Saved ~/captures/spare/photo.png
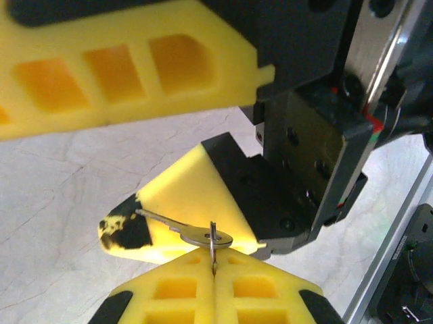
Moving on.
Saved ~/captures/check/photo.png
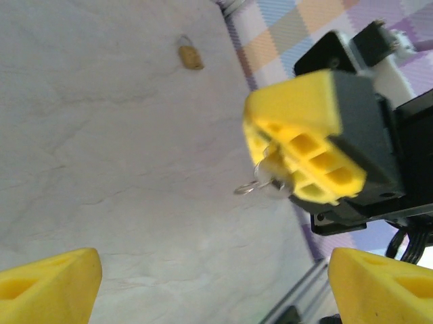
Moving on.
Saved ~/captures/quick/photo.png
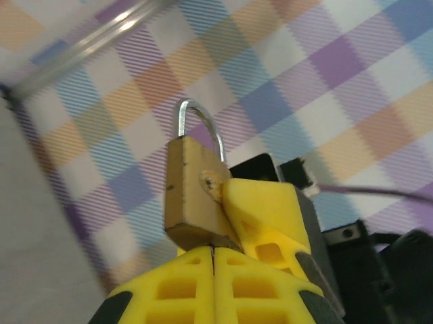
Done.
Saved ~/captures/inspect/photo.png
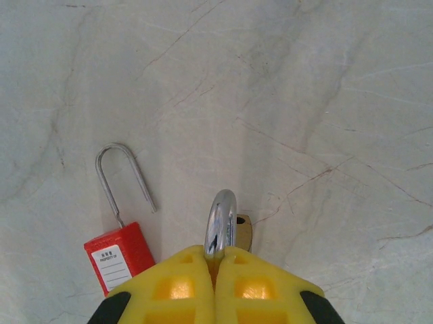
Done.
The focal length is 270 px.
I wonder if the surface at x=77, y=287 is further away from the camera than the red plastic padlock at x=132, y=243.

yes

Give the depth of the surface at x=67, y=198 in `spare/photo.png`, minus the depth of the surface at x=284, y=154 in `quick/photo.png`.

-331 mm

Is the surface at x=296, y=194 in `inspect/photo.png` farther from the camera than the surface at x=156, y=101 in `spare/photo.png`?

yes

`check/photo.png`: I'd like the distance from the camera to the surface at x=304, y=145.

115 mm

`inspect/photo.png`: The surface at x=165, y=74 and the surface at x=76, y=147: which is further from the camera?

the surface at x=76, y=147

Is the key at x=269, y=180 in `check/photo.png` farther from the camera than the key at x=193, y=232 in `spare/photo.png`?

yes

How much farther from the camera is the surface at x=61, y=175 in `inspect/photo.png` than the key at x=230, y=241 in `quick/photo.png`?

118 mm

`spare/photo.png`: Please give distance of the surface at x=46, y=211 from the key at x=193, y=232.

185 mm

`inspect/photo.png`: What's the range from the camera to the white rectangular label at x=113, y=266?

182 mm

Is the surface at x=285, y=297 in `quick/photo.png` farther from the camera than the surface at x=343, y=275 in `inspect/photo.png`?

no

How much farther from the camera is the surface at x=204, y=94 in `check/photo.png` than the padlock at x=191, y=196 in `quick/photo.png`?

429 mm

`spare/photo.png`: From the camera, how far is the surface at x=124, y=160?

265 mm

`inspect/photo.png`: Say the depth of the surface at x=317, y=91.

137 mm

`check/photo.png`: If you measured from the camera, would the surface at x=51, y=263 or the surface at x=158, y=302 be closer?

the surface at x=51, y=263

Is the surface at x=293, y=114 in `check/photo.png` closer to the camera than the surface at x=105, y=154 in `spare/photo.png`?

yes

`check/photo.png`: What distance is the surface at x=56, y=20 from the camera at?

336 mm

